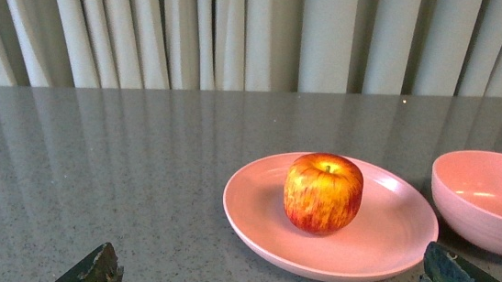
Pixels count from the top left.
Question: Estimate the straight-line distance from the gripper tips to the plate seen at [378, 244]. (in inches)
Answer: 10 in.

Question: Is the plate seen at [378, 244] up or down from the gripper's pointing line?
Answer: You'd move down.

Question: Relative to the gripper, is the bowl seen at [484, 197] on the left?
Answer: no

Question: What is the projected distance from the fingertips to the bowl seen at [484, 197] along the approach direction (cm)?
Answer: Approx. 24 cm.

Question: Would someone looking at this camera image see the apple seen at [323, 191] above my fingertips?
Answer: Yes.

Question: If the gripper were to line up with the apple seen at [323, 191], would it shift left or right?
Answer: Right, that's it.

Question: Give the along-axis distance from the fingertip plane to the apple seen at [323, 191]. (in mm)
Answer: Looks like 174 mm.

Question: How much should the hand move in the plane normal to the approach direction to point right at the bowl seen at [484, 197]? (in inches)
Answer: To center the bowl seen at [484, 197] on the tool axis, the gripper moves 10 in to the right and 6 in down.

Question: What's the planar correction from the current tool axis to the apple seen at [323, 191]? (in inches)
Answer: It's 3 in to the right and 4 in down in the gripper's frame.

